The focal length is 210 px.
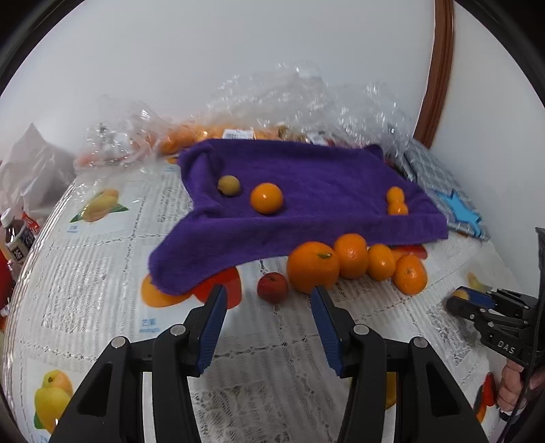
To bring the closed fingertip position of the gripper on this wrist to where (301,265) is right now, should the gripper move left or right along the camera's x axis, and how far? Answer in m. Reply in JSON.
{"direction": "right", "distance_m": 0.024}

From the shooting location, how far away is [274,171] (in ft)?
1.004

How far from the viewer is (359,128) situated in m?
0.390

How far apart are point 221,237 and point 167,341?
0.099 m

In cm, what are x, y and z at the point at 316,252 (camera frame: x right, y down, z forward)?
(3.6, 1.2, 15.3)

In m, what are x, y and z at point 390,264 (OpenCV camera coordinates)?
(0.112, 0.026, 0.169)

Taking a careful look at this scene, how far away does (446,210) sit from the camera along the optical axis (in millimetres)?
292

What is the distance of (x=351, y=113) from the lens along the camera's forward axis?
1.260 feet

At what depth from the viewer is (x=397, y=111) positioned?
0.327 metres

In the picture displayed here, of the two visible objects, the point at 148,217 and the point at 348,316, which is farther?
the point at 148,217

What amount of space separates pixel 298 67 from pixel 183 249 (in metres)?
0.355

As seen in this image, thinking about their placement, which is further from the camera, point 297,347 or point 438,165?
point 438,165

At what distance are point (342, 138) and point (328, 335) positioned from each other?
41.3cm

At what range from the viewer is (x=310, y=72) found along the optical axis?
0.380m

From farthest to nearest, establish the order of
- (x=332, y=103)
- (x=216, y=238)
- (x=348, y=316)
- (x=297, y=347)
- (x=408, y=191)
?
(x=332, y=103)
(x=408, y=191)
(x=216, y=238)
(x=297, y=347)
(x=348, y=316)

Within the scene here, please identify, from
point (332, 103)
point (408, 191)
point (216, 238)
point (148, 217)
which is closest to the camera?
point (216, 238)

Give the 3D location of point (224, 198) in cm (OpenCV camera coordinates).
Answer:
(-5.0, -4.1, 22.8)

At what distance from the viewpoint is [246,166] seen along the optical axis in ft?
1.001

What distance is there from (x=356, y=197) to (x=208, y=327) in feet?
0.892

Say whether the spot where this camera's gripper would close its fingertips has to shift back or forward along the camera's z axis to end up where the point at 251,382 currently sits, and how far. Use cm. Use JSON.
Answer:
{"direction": "back", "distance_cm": 2.2}

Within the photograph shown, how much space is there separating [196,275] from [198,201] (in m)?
0.066

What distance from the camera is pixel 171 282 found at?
141 millimetres

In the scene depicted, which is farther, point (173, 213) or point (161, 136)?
point (161, 136)

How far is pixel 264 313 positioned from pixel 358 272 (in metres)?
0.086

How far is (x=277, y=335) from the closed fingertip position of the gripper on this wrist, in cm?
3.6

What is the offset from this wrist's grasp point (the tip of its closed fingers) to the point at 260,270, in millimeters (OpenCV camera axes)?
(-7, -5, 46)

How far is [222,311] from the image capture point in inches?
4.10
